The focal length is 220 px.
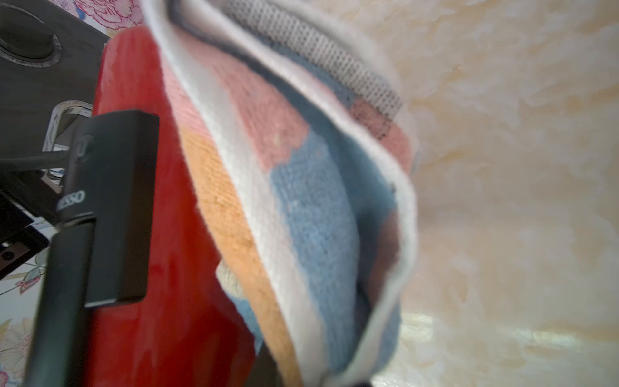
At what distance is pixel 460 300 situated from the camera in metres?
0.17

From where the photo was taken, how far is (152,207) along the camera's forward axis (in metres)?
0.09

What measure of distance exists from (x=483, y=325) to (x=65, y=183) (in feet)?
0.88

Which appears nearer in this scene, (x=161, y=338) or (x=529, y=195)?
(x=161, y=338)

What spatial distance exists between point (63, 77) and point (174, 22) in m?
0.30

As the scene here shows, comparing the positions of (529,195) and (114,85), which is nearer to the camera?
(114,85)

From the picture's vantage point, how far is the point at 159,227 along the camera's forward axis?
89mm

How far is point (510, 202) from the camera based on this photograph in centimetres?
16.8

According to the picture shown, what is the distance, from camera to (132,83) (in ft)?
0.35

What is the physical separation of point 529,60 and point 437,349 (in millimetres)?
232

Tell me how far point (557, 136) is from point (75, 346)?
0.29 meters

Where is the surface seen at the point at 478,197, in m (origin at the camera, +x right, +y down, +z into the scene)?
(0.146, 0.009, 0.179)

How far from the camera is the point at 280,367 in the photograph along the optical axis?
0.06 metres

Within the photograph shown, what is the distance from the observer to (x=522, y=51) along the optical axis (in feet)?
0.59

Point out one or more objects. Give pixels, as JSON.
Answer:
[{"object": "cloth", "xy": [301, 201]}]

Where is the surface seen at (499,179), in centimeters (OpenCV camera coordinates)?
(15.9, -0.5, 17.4)

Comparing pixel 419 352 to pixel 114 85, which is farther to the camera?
pixel 419 352

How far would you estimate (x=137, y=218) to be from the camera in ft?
0.28
